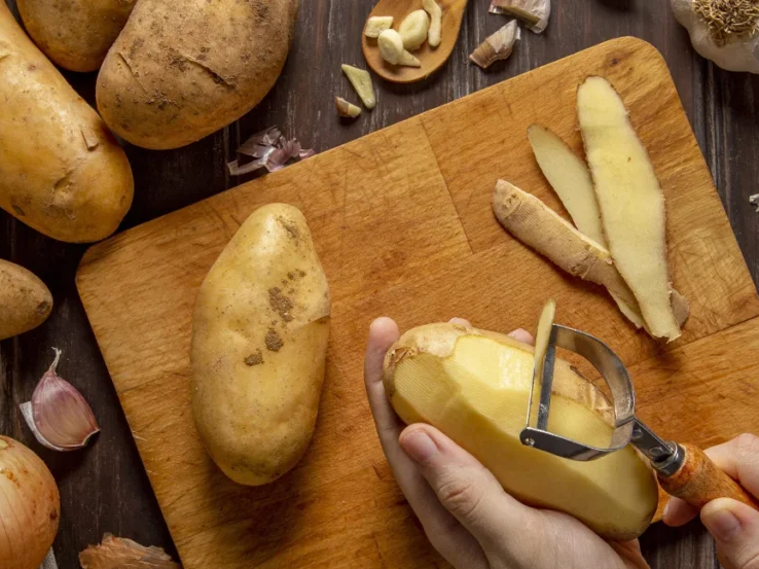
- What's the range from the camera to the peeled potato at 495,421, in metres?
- 0.471 metres from the camera.
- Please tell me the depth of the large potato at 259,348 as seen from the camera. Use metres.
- Roughly 0.513 metres.
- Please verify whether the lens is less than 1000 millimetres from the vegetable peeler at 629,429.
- yes
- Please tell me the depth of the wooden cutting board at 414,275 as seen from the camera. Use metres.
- Looks like 0.554 metres.
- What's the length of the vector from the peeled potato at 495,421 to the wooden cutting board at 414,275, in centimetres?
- It comes to 10.9 centimetres.
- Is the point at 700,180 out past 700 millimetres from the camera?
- no
